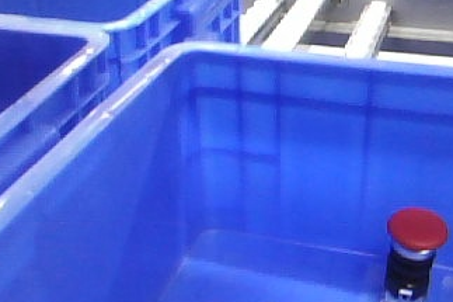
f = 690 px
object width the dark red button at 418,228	4 cm
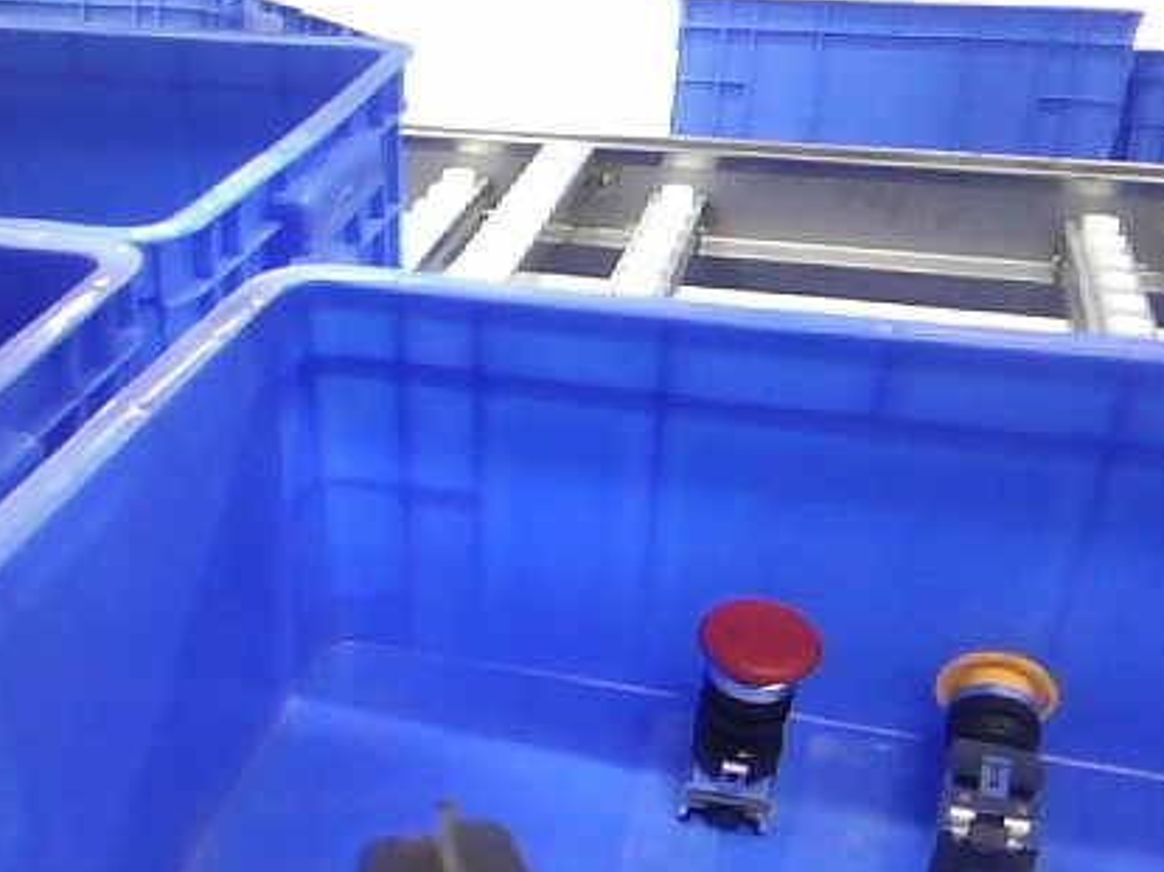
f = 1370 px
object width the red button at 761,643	4 cm
